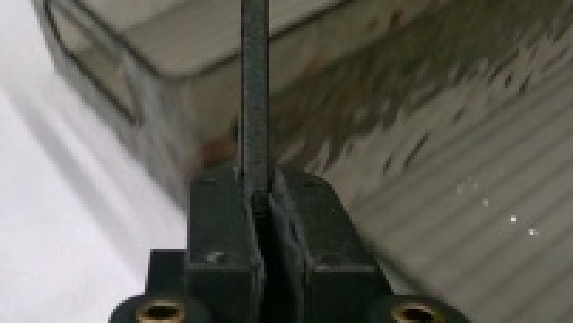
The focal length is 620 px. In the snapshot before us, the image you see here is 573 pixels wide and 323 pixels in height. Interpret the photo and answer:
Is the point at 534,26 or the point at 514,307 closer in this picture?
the point at 514,307

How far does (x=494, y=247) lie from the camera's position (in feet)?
0.783

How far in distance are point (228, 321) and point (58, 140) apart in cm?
23.9

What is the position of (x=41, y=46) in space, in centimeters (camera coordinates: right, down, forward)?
(-14.2, -6.7, 34.2)

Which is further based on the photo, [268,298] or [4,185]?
[4,185]

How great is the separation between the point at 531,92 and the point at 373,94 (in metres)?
0.114

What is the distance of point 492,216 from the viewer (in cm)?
24.9

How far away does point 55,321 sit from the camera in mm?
217

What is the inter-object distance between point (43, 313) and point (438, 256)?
14.8cm

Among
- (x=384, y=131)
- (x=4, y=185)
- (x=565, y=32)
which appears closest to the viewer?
(x=384, y=131)

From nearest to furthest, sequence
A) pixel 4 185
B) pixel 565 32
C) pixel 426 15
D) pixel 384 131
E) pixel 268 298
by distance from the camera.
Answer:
pixel 268 298 < pixel 426 15 < pixel 384 131 < pixel 4 185 < pixel 565 32

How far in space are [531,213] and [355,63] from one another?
0.325ft

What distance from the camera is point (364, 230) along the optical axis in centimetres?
24.5

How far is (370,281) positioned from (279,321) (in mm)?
15

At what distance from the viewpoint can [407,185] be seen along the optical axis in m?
0.261

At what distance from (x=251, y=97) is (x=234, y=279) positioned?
44 millimetres

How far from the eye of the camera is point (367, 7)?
23.0 cm

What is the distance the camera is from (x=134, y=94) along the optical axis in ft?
0.735

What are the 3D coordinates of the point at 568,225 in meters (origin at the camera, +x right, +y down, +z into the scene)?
(0.103, 0.024, 0.246)

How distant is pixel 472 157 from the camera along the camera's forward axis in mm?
271

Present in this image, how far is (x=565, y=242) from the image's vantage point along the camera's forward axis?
0.240m

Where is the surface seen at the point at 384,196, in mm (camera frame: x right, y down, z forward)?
(38, 14, 257)
